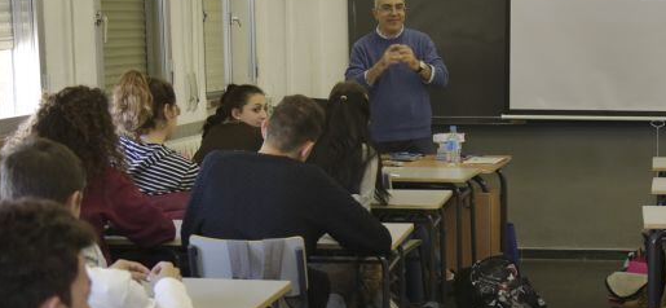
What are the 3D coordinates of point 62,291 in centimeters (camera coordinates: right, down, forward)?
(-37, 19, 178)

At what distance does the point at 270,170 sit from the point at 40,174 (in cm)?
118

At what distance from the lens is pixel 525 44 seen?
802 cm

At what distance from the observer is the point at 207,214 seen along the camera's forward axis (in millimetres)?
4357

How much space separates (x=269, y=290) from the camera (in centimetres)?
371

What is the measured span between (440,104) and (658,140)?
1432mm

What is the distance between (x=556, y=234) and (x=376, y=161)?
3.20 metres

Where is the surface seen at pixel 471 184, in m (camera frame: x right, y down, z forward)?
(0.75, 0.16, 6.89)

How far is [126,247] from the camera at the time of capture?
489cm

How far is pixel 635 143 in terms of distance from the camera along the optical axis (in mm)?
8066

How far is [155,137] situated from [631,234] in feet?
12.9

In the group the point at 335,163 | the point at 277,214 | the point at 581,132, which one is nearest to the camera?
the point at 277,214

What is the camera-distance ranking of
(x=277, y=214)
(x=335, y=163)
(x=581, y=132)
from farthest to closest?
(x=581, y=132) > (x=335, y=163) > (x=277, y=214)

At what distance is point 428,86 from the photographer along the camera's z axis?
7.57 m

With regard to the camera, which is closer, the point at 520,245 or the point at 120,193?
the point at 120,193

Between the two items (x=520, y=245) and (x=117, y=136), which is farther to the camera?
(x=520, y=245)

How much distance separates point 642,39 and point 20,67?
3.95 meters

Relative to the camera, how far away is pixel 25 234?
1.78 metres

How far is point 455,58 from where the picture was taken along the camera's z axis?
820cm

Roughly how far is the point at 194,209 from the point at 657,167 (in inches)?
129

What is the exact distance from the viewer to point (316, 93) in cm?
861

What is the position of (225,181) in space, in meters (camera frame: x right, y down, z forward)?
(-0.36, 0.09, 4.32)

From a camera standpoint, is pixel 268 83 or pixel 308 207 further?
pixel 268 83
